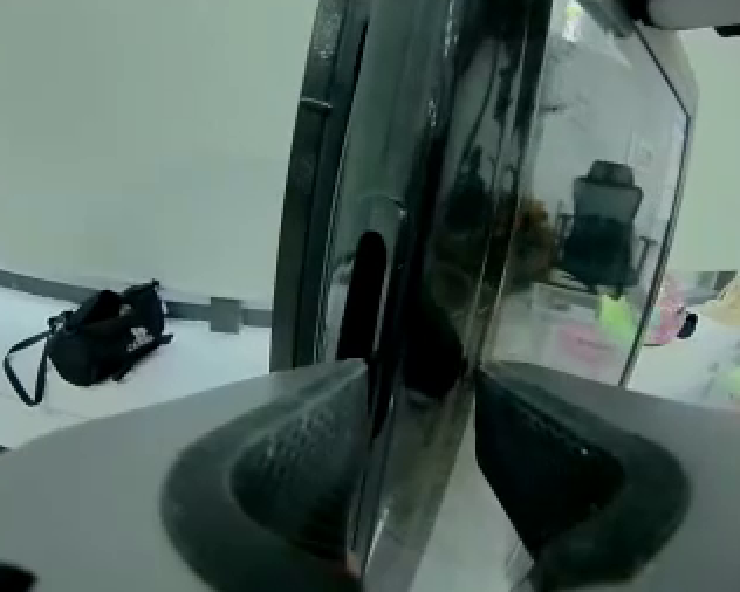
**Question:** the camera and the point at 125,298 more than 0.3 m apart? Answer in JSON.
**Answer:** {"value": true}

**Question:** Compute the depth of the point at 160,129 in camera coordinates. Give it in m. Answer in JSON.
**Answer:** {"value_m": 0.675}

**Question:** the depth at the point at 364,396? Give it in m. Answer in JSON.
**Answer:** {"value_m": 0.103}

